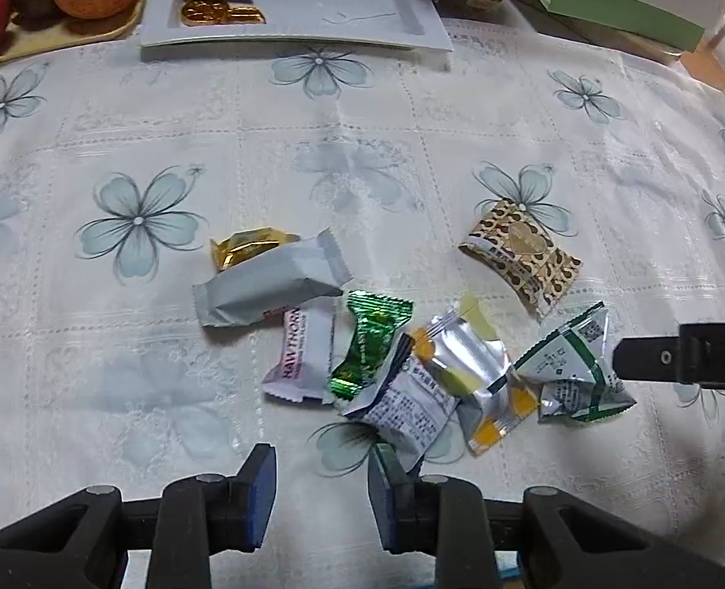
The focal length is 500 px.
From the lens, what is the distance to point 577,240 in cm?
33.6

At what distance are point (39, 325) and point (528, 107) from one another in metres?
0.397

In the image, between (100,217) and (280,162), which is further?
(280,162)

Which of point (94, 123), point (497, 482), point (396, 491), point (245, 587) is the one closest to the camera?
point (396, 491)

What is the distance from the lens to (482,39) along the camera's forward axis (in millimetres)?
415

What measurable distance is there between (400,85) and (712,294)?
0.310m

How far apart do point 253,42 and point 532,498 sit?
15.19 inches

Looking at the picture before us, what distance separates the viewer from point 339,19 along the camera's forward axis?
0.391 meters

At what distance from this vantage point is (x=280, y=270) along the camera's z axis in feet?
0.796

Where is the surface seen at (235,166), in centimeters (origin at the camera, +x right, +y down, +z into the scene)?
(-8.0, -8.3, 30.6)

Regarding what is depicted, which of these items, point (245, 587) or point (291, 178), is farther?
point (291, 178)

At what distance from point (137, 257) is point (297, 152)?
124 mm

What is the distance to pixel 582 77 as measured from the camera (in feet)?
1.435

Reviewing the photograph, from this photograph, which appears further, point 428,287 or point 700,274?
point 700,274

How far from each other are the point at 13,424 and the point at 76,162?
0.572ft

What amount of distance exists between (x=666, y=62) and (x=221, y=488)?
0.665 meters

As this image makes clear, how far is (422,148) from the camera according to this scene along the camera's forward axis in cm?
34.2

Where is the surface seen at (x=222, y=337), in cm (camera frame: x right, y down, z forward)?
(-7.4, 2.2, 25.7)

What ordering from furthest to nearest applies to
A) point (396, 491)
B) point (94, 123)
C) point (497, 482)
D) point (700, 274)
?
point (700, 274) → point (94, 123) → point (497, 482) → point (396, 491)

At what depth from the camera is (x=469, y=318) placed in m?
0.273

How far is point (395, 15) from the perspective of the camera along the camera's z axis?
40.9 cm

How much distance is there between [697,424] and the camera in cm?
29.4

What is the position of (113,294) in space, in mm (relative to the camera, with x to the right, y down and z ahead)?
(-138, -2, 254)
